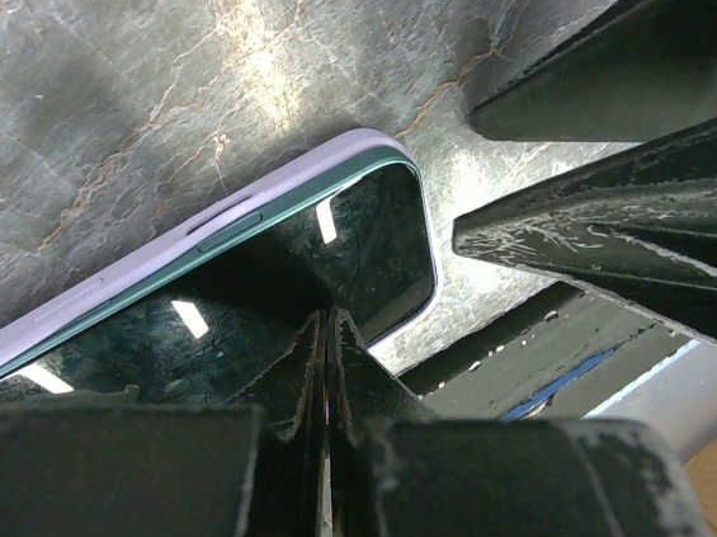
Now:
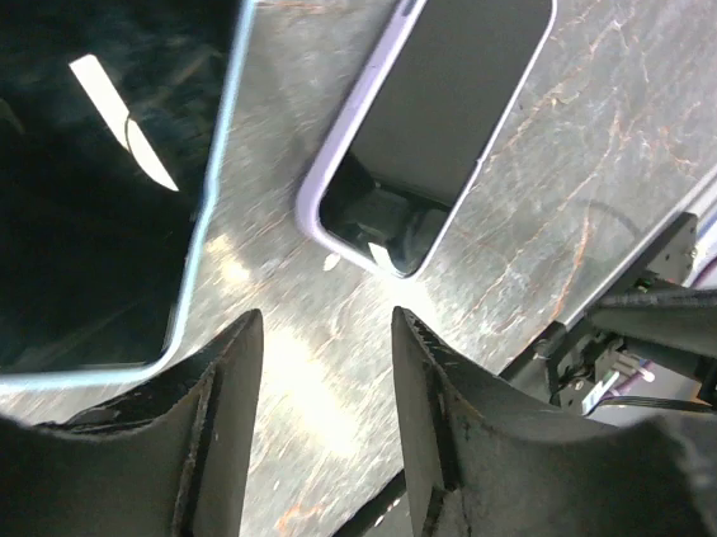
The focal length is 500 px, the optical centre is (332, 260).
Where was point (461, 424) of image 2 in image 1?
on the gripper
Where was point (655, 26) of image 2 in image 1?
out of view
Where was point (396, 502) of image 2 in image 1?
[500, 348]
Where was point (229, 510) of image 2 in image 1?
on the gripper
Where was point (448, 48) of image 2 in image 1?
out of view
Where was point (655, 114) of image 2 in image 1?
out of view
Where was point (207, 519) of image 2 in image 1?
on the gripper
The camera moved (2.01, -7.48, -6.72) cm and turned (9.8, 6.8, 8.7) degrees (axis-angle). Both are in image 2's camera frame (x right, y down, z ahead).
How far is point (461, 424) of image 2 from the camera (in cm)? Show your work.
Same point in image 1: it moves with the camera, so can't triangulate
Depth by eye: about 7.3 cm
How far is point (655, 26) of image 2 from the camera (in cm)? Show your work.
Same point in image 1: out of view, so can't triangulate
Depth by eye: about 30.3 cm
